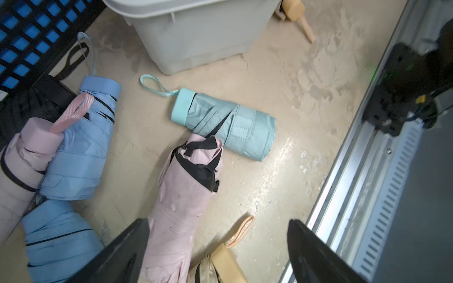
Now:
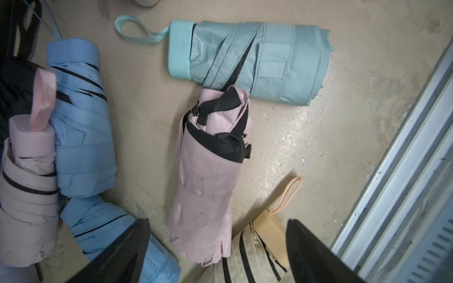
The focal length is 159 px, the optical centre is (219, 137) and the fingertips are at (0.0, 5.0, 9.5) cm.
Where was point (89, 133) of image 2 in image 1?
[92, 145]
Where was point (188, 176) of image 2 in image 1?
[168, 193]
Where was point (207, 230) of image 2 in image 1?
[172, 245]
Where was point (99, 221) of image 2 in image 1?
[65, 229]
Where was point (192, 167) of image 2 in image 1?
[173, 186]
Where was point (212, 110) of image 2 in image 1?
[197, 147]
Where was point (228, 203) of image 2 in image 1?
[195, 224]
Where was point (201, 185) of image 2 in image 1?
[177, 202]
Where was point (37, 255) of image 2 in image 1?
out of view
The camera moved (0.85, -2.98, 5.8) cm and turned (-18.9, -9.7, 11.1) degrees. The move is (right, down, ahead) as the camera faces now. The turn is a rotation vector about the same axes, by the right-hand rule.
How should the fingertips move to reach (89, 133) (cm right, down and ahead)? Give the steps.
Match in image 1: (92, 145)
Lens distortion: small
With the camera's turn undone = (92, 145) rotated by (18.9, 9.7, -11.1) degrees = (128, 114)
Parallax in x = 128 - 89 = 39 px
Pixels from centre = 128 - 219 = -91 px
Depth = (focal length · move right - pixels from centre · move ahead) / parallax = (159 · 0.85 - (-91) · 5.8) / 39 = (135.15 - (-527.8)) / 39 = 662.95 / 39 = 17.0 cm
Right of the camera = (x - centre x) · depth / focal length = (89 - 219) · 17.0 / 159 = -13.9 cm
Down from the camera = (y - centre y) · depth / focal length = (133 - 137) · 17.0 / 159 = -0.4 cm
From the fingertips = (right, down, depth) - fingertips = (-13.9, -0.4, 17.0) - (0.0, 5.0, 9.5) = (-13.9, -5.4, 7.5) cm
Is that point where the fingertips would close? no
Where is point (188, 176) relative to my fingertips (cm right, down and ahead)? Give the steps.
Match in image 1: (168, 193)
Lens distortion: small
With the camera's turn undone = (168, 193) rotated by (18.9, 9.7, -11.1) degrees = (204, 143)
Parallax in y = 143 - 176 = -33 px
Pixels from centre = 143 - 137 = 6 px
Depth = (focal length · move down - pixels from centre · move ahead) / parallax = (159 · (-2.98) - 6 · 5.8) / (-33) = (-473.82 - 34.8) / (-33) = -508.62 / (-33) = 15.4 cm
Right of the camera ≈ -2.9 cm
Down from the camera ≈ 3.5 cm
From the fingertips = (right, down, depth) - fingertips = (-2.9, 3.5, 15.4) - (0.0, 5.0, 9.5) = (-2.9, -1.5, 5.9) cm
Is that point where the fingertips would close? no
